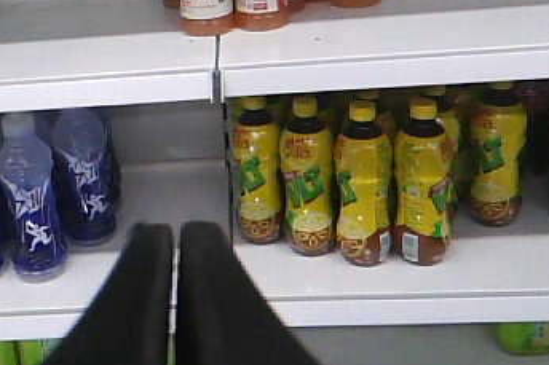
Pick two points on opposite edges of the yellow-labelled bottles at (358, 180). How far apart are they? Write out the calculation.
Actual span ~ 6.2 cm
Endpoints: (337, 180), (390, 180)
Apparent span = 390 - 337 = 53 px
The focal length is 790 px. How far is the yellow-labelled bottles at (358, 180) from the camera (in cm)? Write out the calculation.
Distance from the camera = focal length * actual span / apparent span = 790 * 6.2 / 53 = 92.4 cm
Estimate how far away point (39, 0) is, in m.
1.167
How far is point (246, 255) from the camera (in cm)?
103.1
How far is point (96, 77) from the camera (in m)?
0.849
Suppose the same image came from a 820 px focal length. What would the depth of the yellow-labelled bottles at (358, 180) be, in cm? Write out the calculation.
Distance from the camera = focal length * actual span / apparent span = 820 * 6.2 / 53 = 95.9 cm
